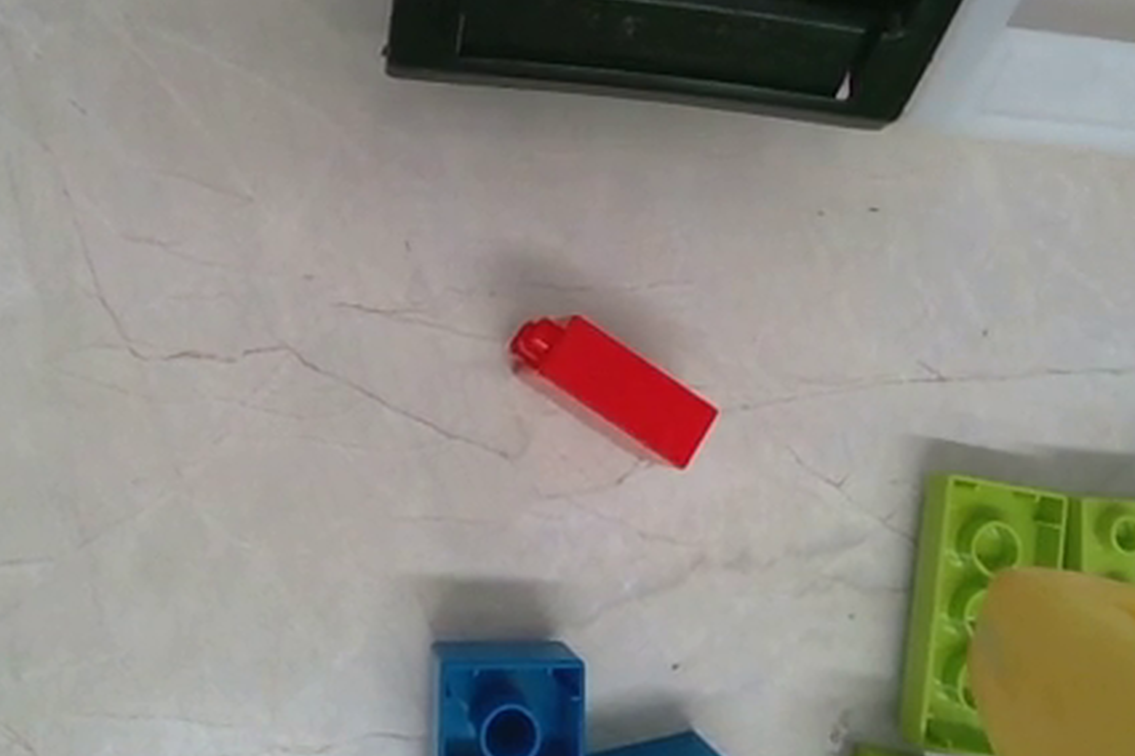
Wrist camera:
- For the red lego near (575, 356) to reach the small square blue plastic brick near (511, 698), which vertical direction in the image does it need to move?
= down
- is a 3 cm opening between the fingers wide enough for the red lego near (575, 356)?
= yes
